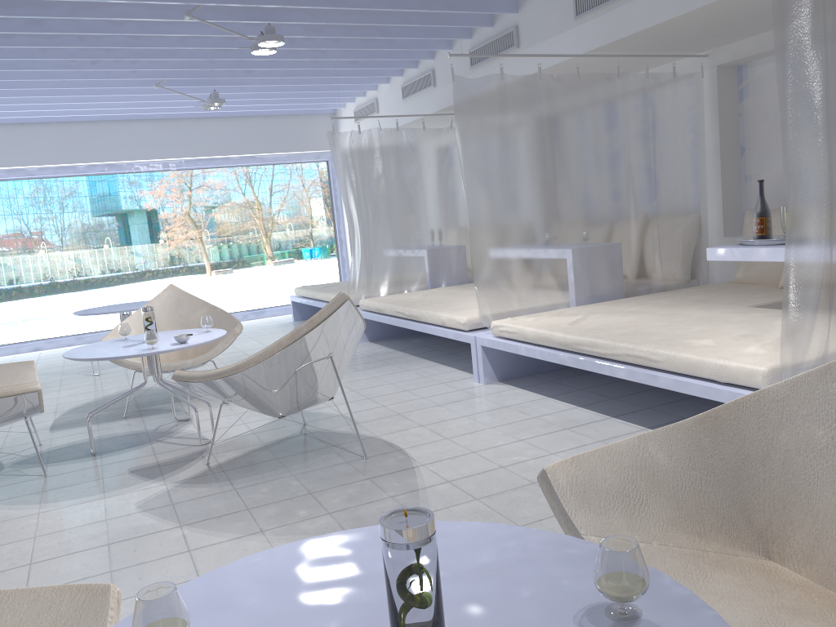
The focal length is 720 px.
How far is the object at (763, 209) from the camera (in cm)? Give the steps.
Edge pixels: (762, 179), (762, 239)
True span ≈ 30.3 cm
Apparent span = 239 - 179 = 60 px
Depth = focal length × true span / apparent span = 720 × 30.3 / 60 = 363.6 cm
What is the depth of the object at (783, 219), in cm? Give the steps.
Edge pixels: (784, 206), (784, 235)
True span ≈ 14.3 cm
Apparent span = 235 - 206 = 29 px
Depth = focal length × true span / apparent span = 720 × 14.3 / 29 = 355.0 cm
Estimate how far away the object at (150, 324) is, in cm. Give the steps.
Edge pixels: (147, 305), (151, 337)
True span ≈ 17.6 cm
Apparent span = √((151 - 147)² + (337 - 305)²) = 32 px
Depth = focal length × true span / apparent span = 720 × 17.6 / 32 = 396.0 cm
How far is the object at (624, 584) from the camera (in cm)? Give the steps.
Edge pixels: (620, 535), (620, 622)
True span ≈ 10.8 cm
Apparent span = 622 - 535 = 87 px
Depth = focal length × true span / apparent span = 720 × 10.8 / 87 = 89.4 cm
